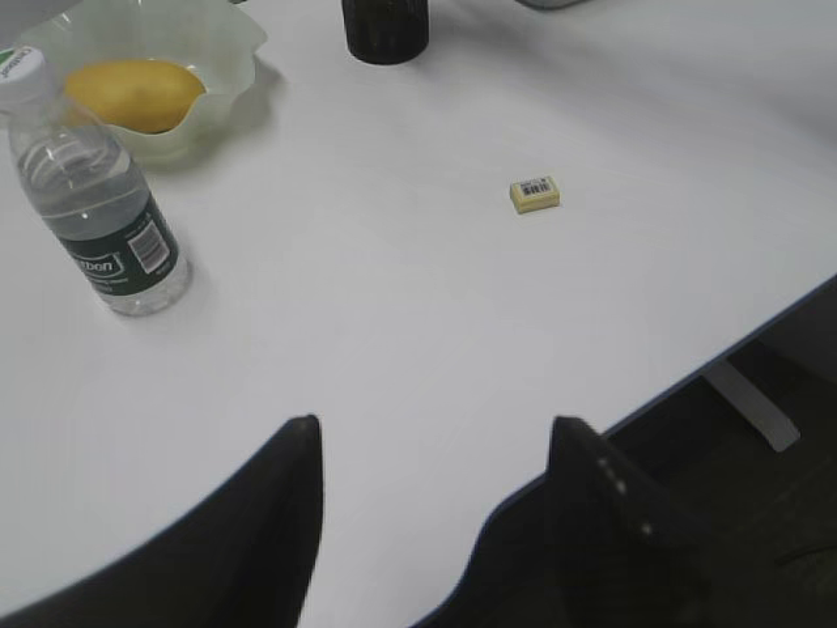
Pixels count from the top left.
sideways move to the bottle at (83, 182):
Left 18.3 cm.
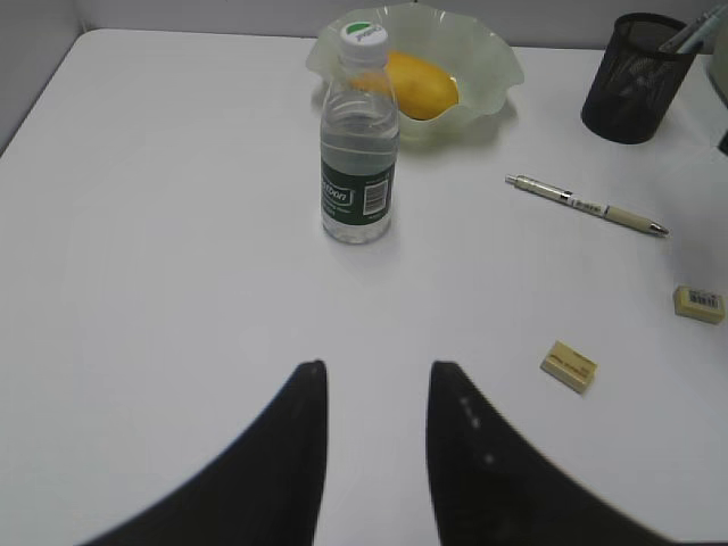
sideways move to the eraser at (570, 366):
Right 13.9 cm.
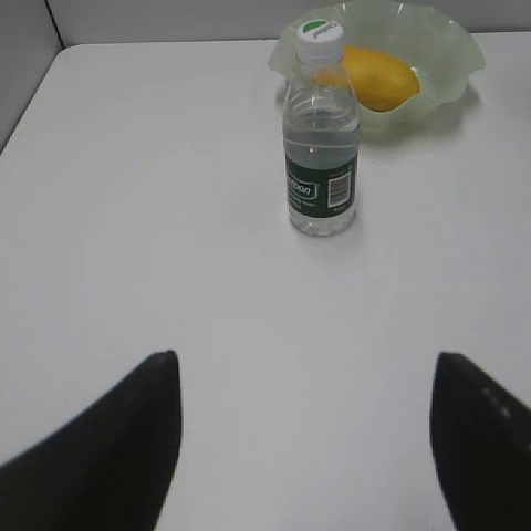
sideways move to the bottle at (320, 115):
Right 1.5 cm.
